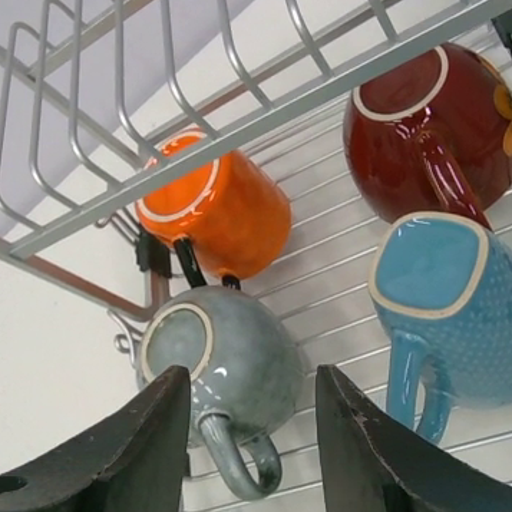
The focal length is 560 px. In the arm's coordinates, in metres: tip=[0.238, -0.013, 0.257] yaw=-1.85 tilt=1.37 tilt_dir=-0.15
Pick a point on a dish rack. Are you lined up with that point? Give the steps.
Dish rack: pixel (280, 106)
Going straight down, the gripper lands at: (469, 485)
Error right in the image ≈ -0.011 m
Error up in the image ≈ 0.134 m
Image right, in the arm's axes = (cos(yaw), sin(yaw)) = (cos(-1.85), sin(-1.85)) = (-0.276, -0.961)
Image up, in the arm's axes = (-sin(yaw), cos(yaw)) = (0.961, -0.276)
Move = error right × image right + error up × image up = -0.011 × (-0.276, -0.961) + 0.134 × (0.961, -0.276) = (0.132, -0.026) m
New position = tip + move = (0.238, -0.013) + (0.132, -0.026) = (0.370, -0.039) m
Distance to move = √(0.132² + (-0.026)²) = 0.135 m
Lined up (within 0.02 m)? 0.135 ≥ 0.02, so no
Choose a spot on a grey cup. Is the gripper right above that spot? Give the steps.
Grey cup: pixel (224, 353)
Going straight down, the gripper lands at: (469, 485)
Error right in the image ≈ -0.094 m
Error up in the image ≈ 0.062 m
Image right, in the arm's axes = (cos(yaw), sin(yaw)) = (cos(-1.85), sin(-1.85)) = (-0.276, -0.961)
Image up, in the arm's axes = (-sin(yaw), cos(yaw)) = (0.961, -0.276)
Move = error right × image right + error up × image up = -0.094 × (-0.276, -0.961) + 0.062 × (0.961, -0.276) = (0.086, 0.073) m
New position = tip + move = (0.238, -0.013) + (0.086, 0.073) = (0.324, 0.060) m
Distance to move = √(0.086² + 0.073²) = 0.113 m
Lined up (within 0.02 m)? 0.113 ≥ 0.02, so no
